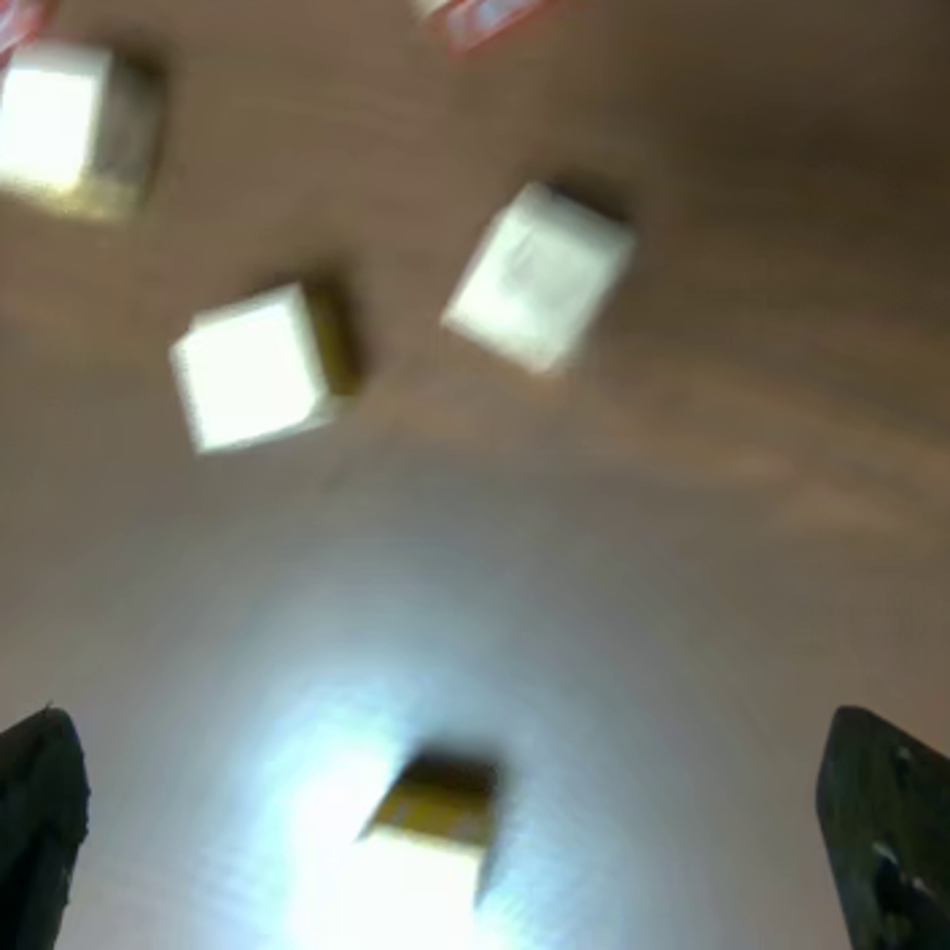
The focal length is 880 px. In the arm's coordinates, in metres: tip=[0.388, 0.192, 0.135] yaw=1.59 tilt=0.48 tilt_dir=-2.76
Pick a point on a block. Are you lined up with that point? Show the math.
Block: pixel (544, 270)
Going straight down, the gripper lands at: (536, 605)
Offset right in the picture ≈ 0.005 m
Offset up in the picture ≈ 0.083 m
Picture right, in the arm's axes = (cos(yaw), sin(yaw)) = (cos(1.59), sin(1.59)) = (-0.019, 1.000)
Picture up, in the arm's axes = (-sin(yaw), cos(yaw)) = (-1.000, -0.019)
Move = offset right × picture right + offset up × picture up = 0.005 × (-0.019, 1.000) + 0.083 × (-1.000, -0.019) = (-0.083, 0.003) m
Goal = tip + move = (0.388, 0.192) + (-0.083, 0.003) = (0.305, 0.195) m
Distance to move = √((-0.083)² + 0.003²) = 0.083 m
Lined up (within 0.02 m)? 0.083 ≥ 0.02, so no
